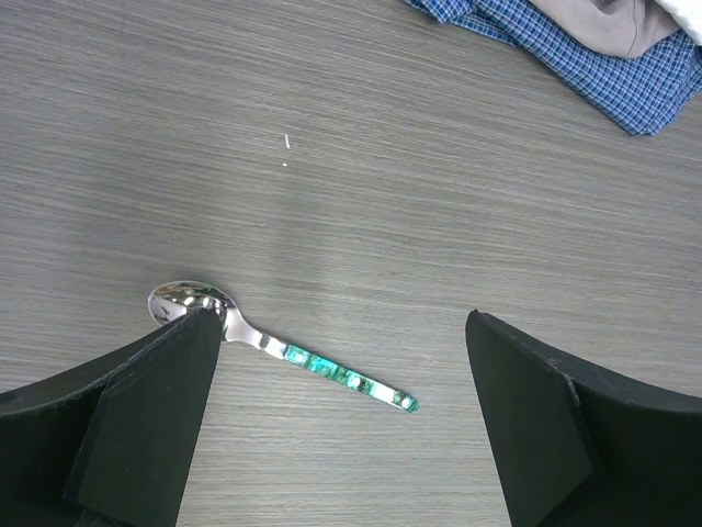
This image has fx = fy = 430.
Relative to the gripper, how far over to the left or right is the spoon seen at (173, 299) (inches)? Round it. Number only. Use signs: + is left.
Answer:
+4
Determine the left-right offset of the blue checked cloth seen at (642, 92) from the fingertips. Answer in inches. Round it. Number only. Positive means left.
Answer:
-10
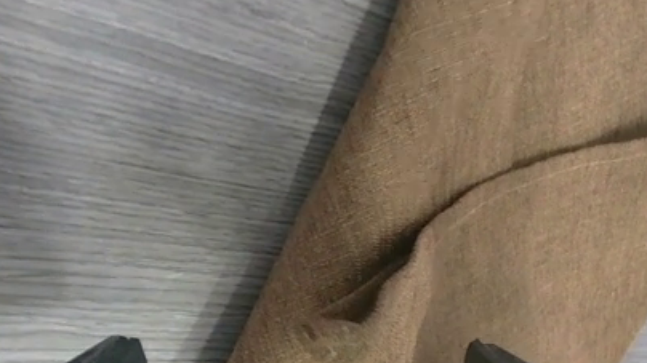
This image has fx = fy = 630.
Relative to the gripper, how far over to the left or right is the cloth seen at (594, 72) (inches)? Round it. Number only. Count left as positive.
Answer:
-5
